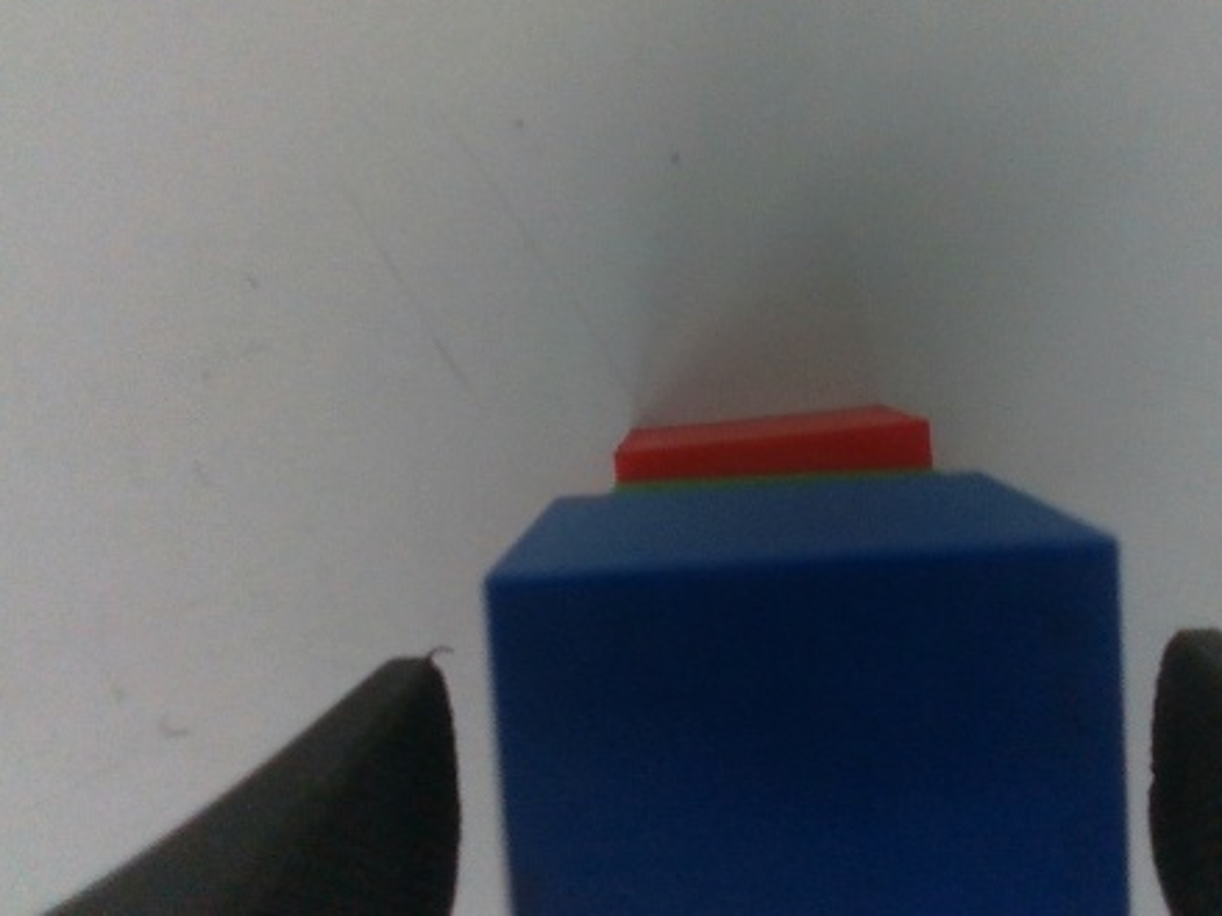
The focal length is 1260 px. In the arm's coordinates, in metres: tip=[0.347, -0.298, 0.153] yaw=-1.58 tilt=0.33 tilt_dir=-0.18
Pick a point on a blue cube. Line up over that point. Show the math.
Blue cube: pixel (811, 703)
Where the gripper would land: (815, 715)
Offset right in the image ≈ -0.001 m
Offset up in the image ≈ 0.001 m
Image right, in the arm's axes = (cos(yaw), sin(yaw)) = (cos(-1.58), sin(-1.58)) = (-0.009, -1.000)
Image up, in the arm's axes = (-sin(yaw), cos(yaw)) = (1.000, -0.009)
Move = offset right · image right + offset up · image up = -0.001 · (-0.009, -1.000) + 0.001 · (1.000, -0.009) = (0.001, 0.001) m
Goal = tip + move = (0.347, -0.298) + (0.001, 0.001) = (0.348, -0.297) m
Length of the move = √(0.001² + 0.001²) = 0.001 m
Lined up before moving (within 0.02 m)? 0.001 < 0.02, so yes
